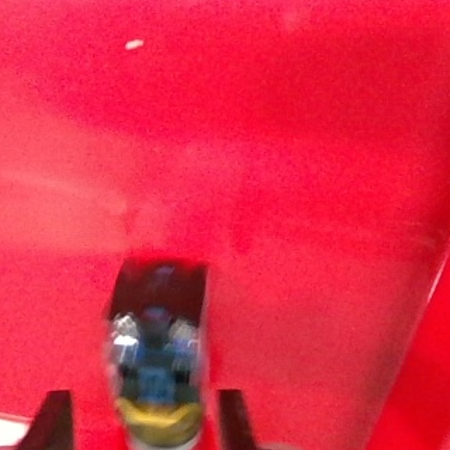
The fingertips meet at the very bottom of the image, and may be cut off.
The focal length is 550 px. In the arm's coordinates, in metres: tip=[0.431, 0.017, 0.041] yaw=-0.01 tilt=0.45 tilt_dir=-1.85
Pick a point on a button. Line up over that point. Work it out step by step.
Button: pixel (161, 359)
Spot straight below the gripper: (149, 427)
Gap right in the image ≈ 0.005 m
Gap up in the image ≈ 0.028 m
Image right, in the arm's axes = (cos(yaw), sin(yaw)) = (cos(-0.01), sin(-0.01)) = (1.000, -0.010)
Image up, in the arm's axes = (-sin(yaw), cos(yaw)) = (0.010, 1.000)
Move = gap right · image right + gap up · image up = 0.005 · (1.000, -0.010) + 0.028 · (0.010, 1.000) = (0.005, 0.028) m
Target = tip + move = (0.431, 0.017) + (0.005, 0.028) = (0.436, 0.045) m
Distance to move = √(0.005² + 0.028²) = 0.028 m
Lined up before the move (within 0.02 m)? 0.028 ≥ 0.02, so no
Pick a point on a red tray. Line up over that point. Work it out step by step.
Red tray: pixel (149, 104)
Spot straight below the gripper: (149, 427)
Gap right in the image ≈ -0.001 m
Gap up in the image ≈ 0.091 m
Image right, in the arm's axes = (cos(yaw), sin(yaw)) = (cos(-0.01), sin(-0.01)) = (1.000, -0.010)
Image up, in the arm's axes = (-sin(yaw), cos(yaw)) = (0.010, 1.000)
Move = gap right · image right + gap up · image up = -0.001 · (1.000, -0.010) + 0.091 · (0.010, 1.000) = (0.000, 0.091) m
Target = tip + move = (0.431, 0.017) + (0.000, 0.091) = (0.431, 0.108) m
Distance to move = √(0.000² + 0.091²) = 0.091 m
Lined up before the move (within 0.02 m)? 0.091 ≥ 0.02, so no
